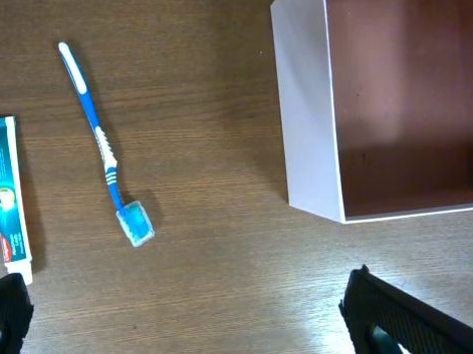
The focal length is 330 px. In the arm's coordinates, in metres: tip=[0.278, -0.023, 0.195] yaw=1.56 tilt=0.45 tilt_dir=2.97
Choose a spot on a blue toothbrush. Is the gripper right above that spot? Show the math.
Blue toothbrush: pixel (100, 143)
Going straight down, the gripper lands at: (171, 208)
Gap right in the image ≈ -0.062 m
Gap up in the image ≈ 0.058 m
Image right, in the arm's axes = (cos(yaw), sin(yaw)) = (cos(1.56), sin(1.56)) = (0.011, 1.000)
Image up, in the arm's axes = (-sin(yaw), cos(yaw)) = (-1.000, 0.011)
Move = gap right · image right + gap up · image up = -0.062 · (0.011, 1.000) + 0.058 · (-1.000, 0.011) = (-0.059, -0.061) m
New position = tip + move = (0.278, -0.023) + (-0.059, -0.061) = (0.219, -0.084) m
Length of the move = √((-0.059)² + (-0.061)²) = 0.085 m
Lined up (within 0.02 m)? 0.085 ≥ 0.02, so no
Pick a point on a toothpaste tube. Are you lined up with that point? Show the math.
Toothpaste tube: pixel (2, 194)
Going straight down, the gripper lands at: (171, 208)
Gap right in the image ≈ -0.141 m
Gap up in the image ≈ 0.014 m
Image right, in the arm's axes = (cos(yaw), sin(yaw)) = (cos(1.56), sin(1.56)) = (0.011, 1.000)
Image up, in the arm's axes = (-sin(yaw), cos(yaw)) = (-1.000, 0.011)
Move = gap right · image right + gap up · image up = -0.141 · (0.011, 1.000) + 0.014 · (-1.000, 0.011) = (-0.016, -0.141) m
New position = tip + move = (0.278, -0.023) + (-0.016, -0.141) = (0.262, -0.164) m
Length of the move = √((-0.016)² + (-0.141)²) = 0.142 m
Lined up (within 0.02 m)? 0.142 ≥ 0.02, so no
